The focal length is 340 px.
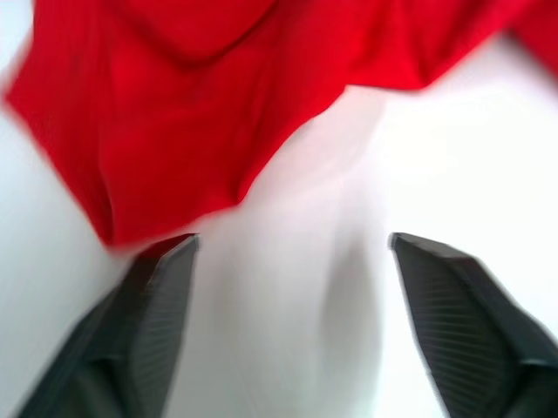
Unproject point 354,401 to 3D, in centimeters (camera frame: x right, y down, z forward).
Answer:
(2.2, 5.8, 10.0)

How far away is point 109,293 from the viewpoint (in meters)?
0.069

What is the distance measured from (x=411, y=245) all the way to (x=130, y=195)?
8.4 centimetres

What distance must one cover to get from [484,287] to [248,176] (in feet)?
0.236

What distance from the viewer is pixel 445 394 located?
7.4cm

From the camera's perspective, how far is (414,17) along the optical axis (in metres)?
0.135

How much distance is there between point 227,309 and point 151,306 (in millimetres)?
43

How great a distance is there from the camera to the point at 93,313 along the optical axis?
0.209ft

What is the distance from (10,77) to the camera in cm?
11.6

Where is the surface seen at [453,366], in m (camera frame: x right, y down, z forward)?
(0.036, 0.033, 0.070)

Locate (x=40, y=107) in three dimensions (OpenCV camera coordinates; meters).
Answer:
(-0.081, -0.034, 0.115)

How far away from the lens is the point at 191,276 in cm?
8.6

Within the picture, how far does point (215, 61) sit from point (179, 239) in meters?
0.073

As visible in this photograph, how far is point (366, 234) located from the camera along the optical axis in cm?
11.8

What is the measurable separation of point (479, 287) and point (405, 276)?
36 mm

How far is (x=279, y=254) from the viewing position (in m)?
0.112

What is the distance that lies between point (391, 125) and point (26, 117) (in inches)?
5.12

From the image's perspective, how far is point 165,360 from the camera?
70 mm
